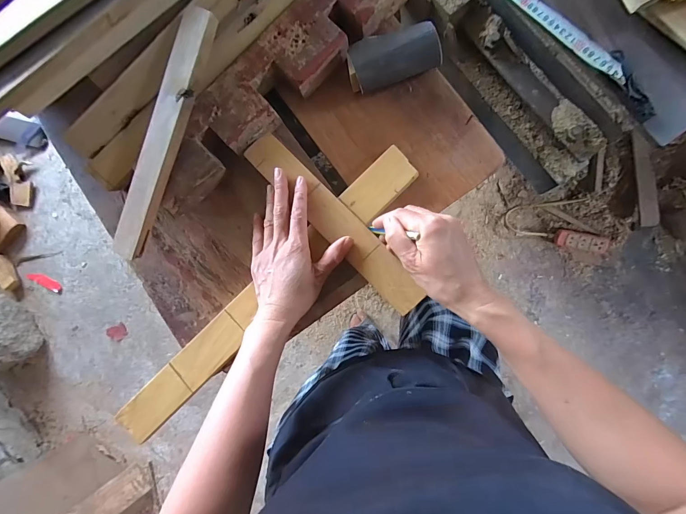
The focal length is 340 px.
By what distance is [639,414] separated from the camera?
0.874 feet

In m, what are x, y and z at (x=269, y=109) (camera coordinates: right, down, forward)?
(-0.091, -0.181, 0.419)

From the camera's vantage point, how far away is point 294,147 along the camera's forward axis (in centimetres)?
44.5

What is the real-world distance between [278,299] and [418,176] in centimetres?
21.8

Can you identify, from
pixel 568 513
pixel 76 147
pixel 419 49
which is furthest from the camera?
pixel 76 147

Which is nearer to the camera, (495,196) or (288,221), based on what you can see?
(288,221)

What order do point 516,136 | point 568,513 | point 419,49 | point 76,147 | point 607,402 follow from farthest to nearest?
point 516,136, point 76,147, point 419,49, point 607,402, point 568,513

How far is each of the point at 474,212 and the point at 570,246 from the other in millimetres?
329

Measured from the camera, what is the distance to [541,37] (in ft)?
1.589

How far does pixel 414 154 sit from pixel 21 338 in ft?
5.430

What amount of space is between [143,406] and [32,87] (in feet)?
1.322

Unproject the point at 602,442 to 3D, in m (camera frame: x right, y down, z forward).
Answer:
(0.207, 0.148, 0.272)

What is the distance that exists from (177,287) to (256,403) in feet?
0.692

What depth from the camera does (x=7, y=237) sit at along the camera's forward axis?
54.82 inches

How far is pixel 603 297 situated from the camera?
1.152 metres

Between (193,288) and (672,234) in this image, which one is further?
(672,234)

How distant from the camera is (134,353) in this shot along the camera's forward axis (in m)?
1.362

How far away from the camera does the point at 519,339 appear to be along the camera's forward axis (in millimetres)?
297

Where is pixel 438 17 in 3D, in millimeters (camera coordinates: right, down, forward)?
(151, -379, 539)

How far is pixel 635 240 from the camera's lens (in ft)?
3.745

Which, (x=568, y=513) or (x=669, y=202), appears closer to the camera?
(x=568, y=513)

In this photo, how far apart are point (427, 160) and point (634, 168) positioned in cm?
110.0

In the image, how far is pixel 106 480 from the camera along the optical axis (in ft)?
4.052
